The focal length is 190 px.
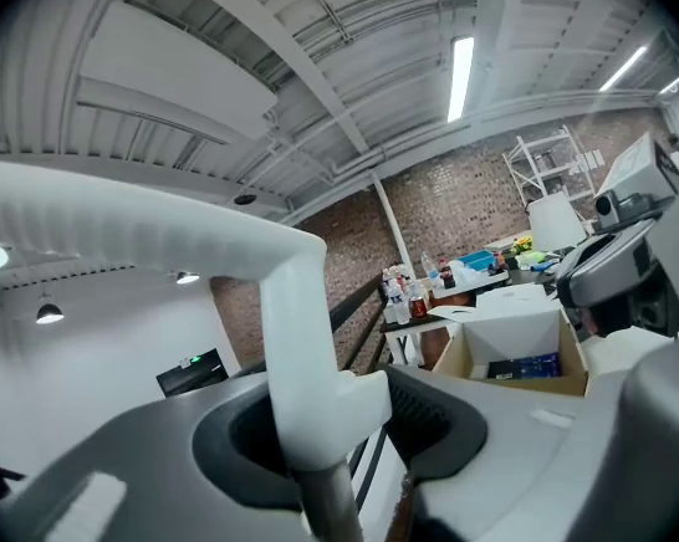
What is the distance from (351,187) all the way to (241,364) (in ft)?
19.655

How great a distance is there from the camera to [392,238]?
316.3 cm

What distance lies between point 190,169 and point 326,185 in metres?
2.379

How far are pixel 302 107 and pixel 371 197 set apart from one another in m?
1.846

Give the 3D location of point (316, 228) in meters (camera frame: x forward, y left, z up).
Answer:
(3.676, 0.455, 0.858)

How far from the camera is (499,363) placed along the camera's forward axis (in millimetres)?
358

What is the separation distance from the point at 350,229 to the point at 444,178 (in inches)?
72.75

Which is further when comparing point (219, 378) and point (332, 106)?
point (219, 378)

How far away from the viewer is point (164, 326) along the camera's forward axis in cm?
368.0

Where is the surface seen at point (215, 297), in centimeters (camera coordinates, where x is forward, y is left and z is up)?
(527.6, 392.4, -83.3)

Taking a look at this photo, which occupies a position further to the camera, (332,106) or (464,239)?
(464,239)

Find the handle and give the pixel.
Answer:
(299,338)

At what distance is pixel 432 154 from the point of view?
2.676 meters

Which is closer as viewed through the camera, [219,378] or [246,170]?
[246,170]

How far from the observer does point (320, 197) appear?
338.1 cm

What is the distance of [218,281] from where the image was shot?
201.61 inches

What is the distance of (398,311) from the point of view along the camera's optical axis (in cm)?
97.9

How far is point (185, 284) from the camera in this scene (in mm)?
4539
